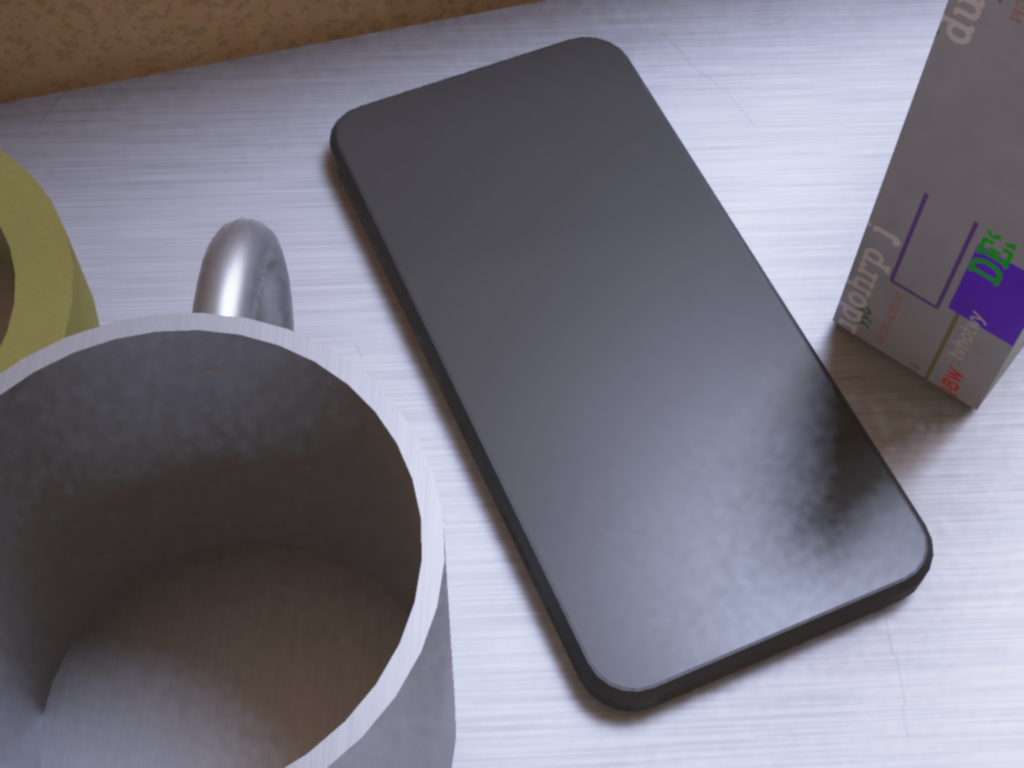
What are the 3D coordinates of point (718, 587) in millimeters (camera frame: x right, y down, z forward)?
(38, 38, 272)

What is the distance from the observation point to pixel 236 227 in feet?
0.792

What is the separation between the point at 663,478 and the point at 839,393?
41mm

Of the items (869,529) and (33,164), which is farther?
(33,164)

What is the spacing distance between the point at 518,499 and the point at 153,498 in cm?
6.8

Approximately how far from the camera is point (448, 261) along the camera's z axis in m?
0.309

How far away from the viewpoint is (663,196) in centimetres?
31.8

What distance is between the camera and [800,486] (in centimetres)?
28.3

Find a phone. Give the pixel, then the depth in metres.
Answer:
(624, 374), 0.295 metres

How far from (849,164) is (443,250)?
0.316ft

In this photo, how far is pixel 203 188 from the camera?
328mm

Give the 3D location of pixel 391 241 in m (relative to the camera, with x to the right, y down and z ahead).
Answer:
(-0.025, -0.030, 0.311)

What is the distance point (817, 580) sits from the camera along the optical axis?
0.273 meters

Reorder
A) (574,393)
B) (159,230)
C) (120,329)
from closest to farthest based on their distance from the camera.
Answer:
(120,329) < (574,393) < (159,230)

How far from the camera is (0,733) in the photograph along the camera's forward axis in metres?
0.235

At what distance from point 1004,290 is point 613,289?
0.255ft

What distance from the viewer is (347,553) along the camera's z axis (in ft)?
0.897

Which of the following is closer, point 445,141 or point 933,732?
point 933,732
